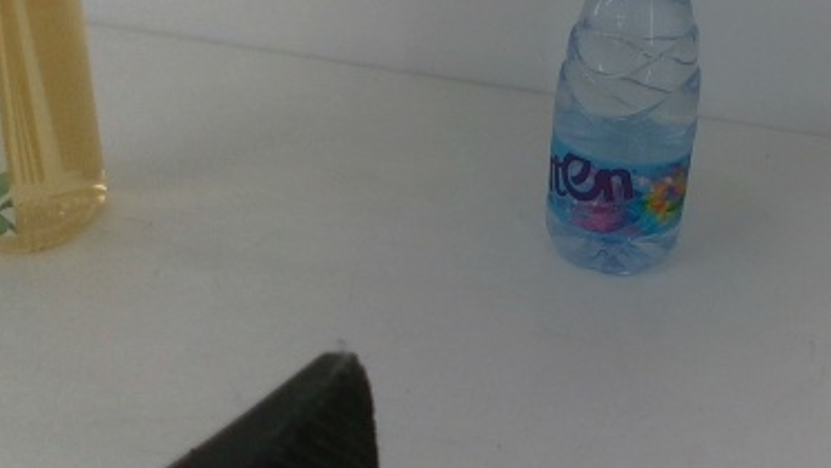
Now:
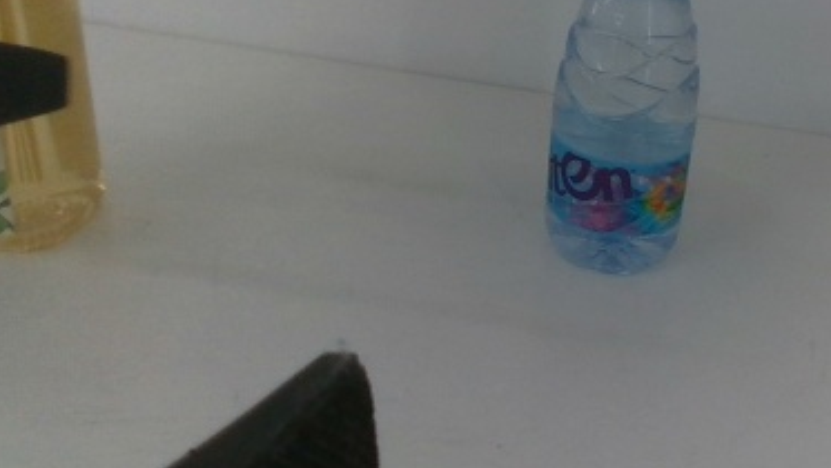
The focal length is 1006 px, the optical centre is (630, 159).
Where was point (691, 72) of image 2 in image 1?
[693, 73]
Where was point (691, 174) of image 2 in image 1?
[692, 175]
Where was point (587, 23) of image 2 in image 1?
[588, 24]
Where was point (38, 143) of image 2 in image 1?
[40, 144]
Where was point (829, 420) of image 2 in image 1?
[830, 420]
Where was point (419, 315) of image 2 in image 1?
[421, 315]
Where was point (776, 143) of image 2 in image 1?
[777, 144]
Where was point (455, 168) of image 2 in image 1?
[456, 169]
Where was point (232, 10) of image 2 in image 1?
[234, 11]
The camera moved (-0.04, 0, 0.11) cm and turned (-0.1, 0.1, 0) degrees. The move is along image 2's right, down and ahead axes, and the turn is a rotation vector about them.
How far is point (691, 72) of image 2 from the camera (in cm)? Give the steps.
Match in image 1: (693, 73)
Lens distortion: small
Corrected for the turn = (693, 73) rotated by (0.1, -0.1, 0) degrees = (691, 71)
Shift in y = 71 - 72 = -1 px, too small to triangulate
Depth ≈ 44.2 cm
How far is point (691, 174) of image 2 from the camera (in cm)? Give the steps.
Match in image 1: (692, 175)
Lens distortion: small
Corrected for the turn = (692, 175) rotated by (0.1, -0.1, 0) degrees = (690, 173)
Shift in x = 690 - 691 = -1 px, too small to triangulate
Depth ≈ 57.7 cm
